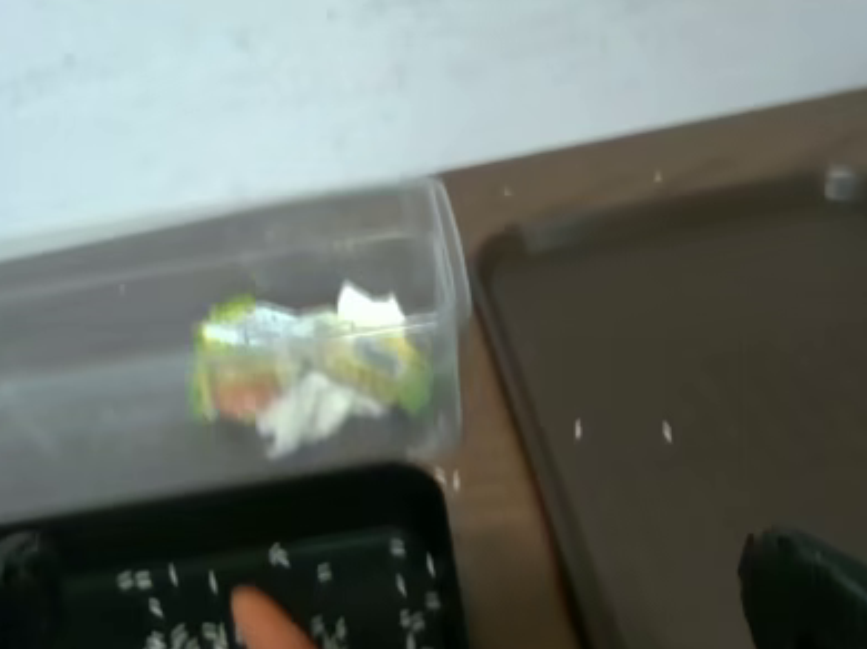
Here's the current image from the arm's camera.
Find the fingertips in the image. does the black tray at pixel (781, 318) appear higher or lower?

In the image, the black tray at pixel (781, 318) appears higher than the fingertips.

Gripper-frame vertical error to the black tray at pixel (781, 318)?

It's 11.5 cm down.

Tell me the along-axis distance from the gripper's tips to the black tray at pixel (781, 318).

30.3 cm more.

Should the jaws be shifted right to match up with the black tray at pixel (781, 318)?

Yes.

